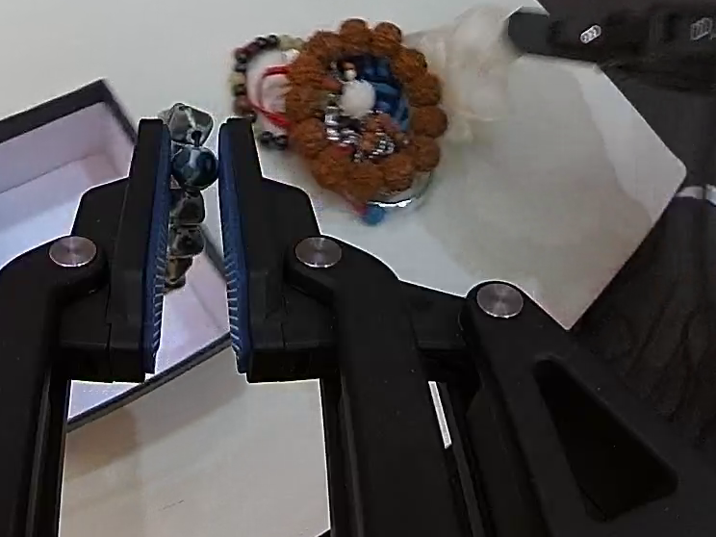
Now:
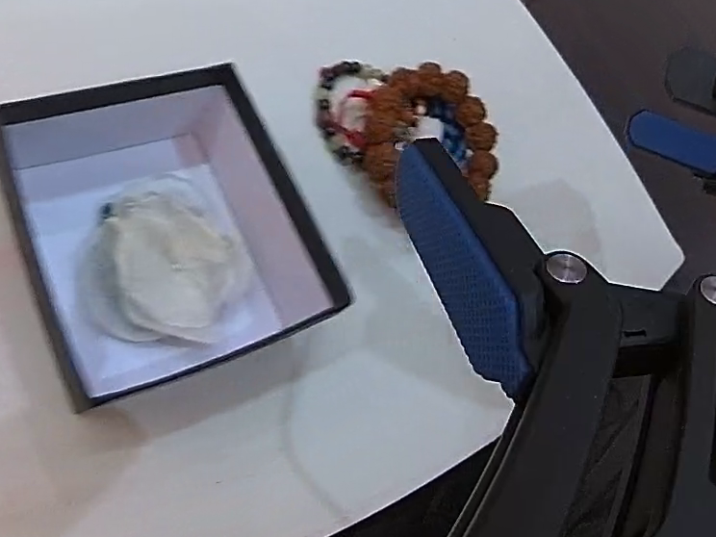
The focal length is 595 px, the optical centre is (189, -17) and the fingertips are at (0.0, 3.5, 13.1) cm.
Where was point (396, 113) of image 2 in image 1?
[317, 84]
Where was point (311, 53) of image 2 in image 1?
[223, 34]
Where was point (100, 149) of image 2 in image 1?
[2, 188]
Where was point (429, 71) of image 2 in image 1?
[351, 30]
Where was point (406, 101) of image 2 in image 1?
[330, 68]
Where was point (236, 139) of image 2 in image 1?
[127, 154]
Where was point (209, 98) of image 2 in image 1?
[95, 116]
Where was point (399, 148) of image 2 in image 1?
[326, 123]
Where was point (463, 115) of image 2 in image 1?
[399, 71]
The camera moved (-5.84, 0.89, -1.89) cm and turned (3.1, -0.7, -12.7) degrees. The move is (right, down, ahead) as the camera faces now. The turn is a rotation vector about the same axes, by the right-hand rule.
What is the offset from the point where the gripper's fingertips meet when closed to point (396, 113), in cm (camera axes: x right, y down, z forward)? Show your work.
In image 1: (317, 84)
Lens distortion: too large to triangulate
Depth: about 29.4 cm
Right of the camera: about 10.9 cm
Down from the camera: about 6.8 cm
Offset = (right, down, depth) - fingertips = (10.9, 6.8, 29.4) - (0.0, 3.5, 13.1) = (10.9, 3.3, 16.3) cm
Is that point where the fingertips would close? no
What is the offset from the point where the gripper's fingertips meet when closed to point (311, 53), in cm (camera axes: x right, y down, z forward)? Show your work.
In image 1: (223, 34)
Lens distortion: small
With the camera's turn undone = (223, 34) rotated by (-3.1, 0.7, 12.7) degrees = (215, 73)
Parallax in x = 215 - 311 = -96 px
Pixels from centre = 215 - 189 = 26 px
Depth = (focal length * move right - pixels from centre * move ahead) / parallax = (595 * (-5.84) - 26 * (-1.89)) / (-96) = (-3474.8 - (-49.14)) / (-96) = -3425.66 / (-96) = 35.7 cm
Right of the camera: about 7.4 cm
Down from the camera: about 4.3 cm
Offset = (right, down, depth) - fingertips = (7.4, 4.3, 35.7) - (0.0, 3.5, 13.1) = (7.4, 0.8, 22.6) cm
Is that point where the fingertips would close? no
